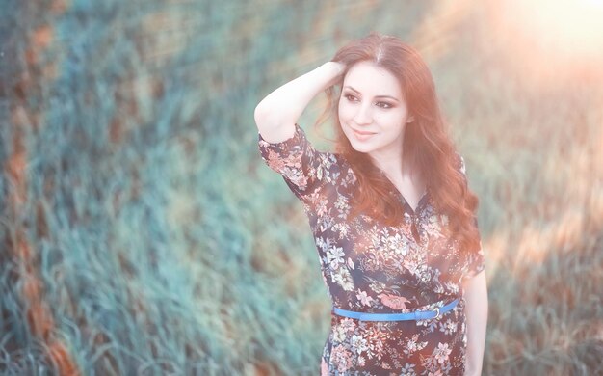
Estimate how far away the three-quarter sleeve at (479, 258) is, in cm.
194.4
